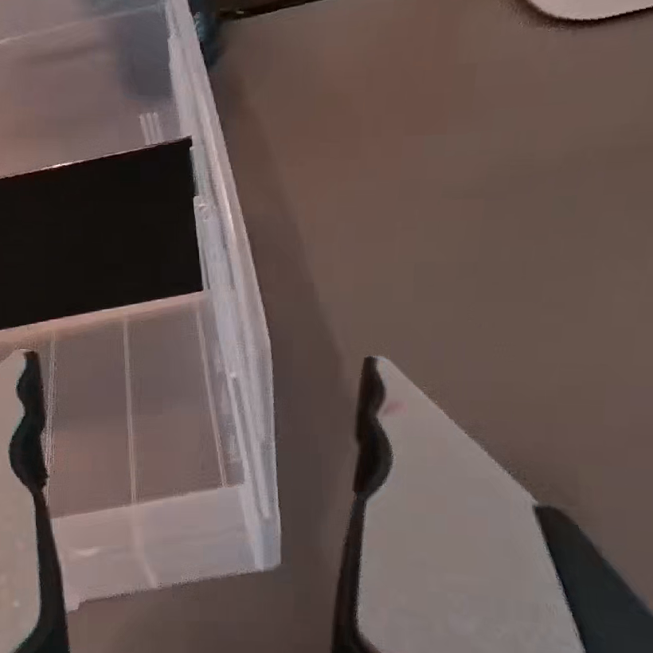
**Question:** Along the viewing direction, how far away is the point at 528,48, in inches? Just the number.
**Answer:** 17.6

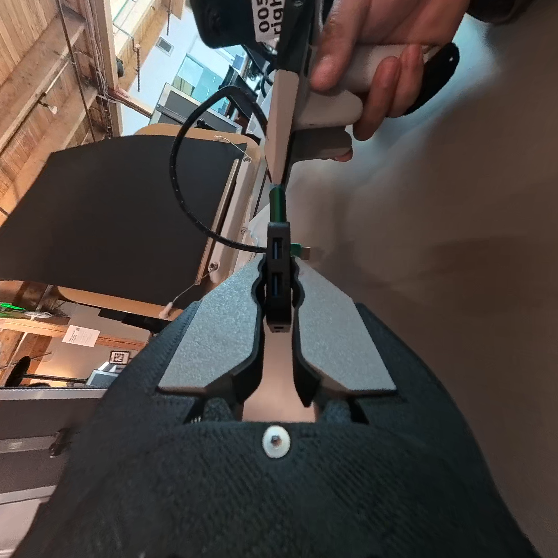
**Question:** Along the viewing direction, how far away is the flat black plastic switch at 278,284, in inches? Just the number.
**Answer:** 4.9

